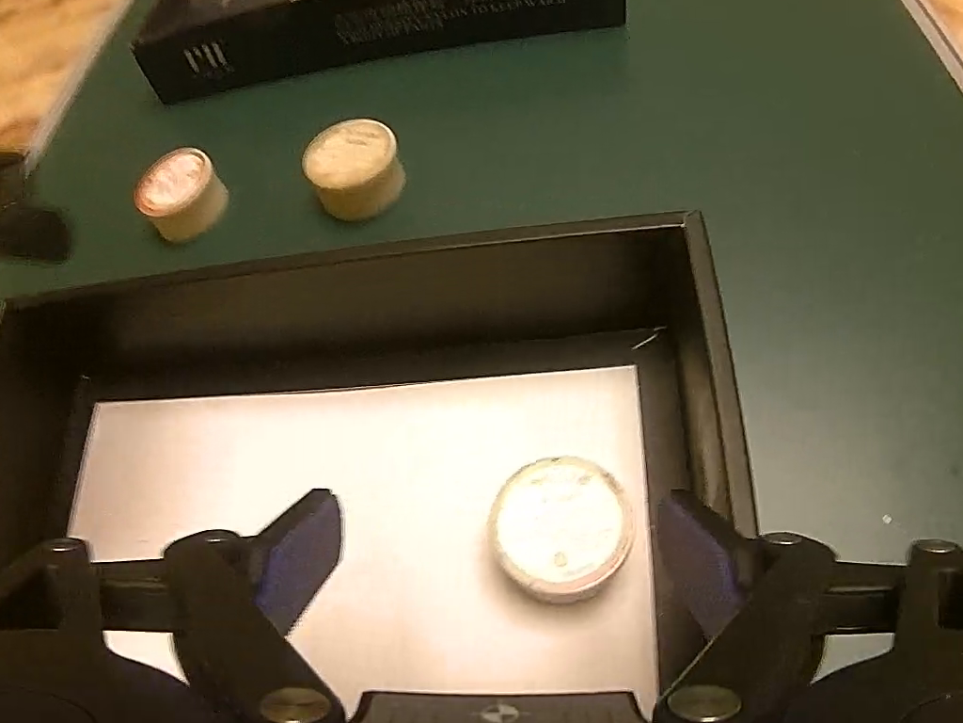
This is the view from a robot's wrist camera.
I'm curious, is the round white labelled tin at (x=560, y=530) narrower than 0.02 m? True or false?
false
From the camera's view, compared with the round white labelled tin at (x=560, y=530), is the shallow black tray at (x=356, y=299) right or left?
left
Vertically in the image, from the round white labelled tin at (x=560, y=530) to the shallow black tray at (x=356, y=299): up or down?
up
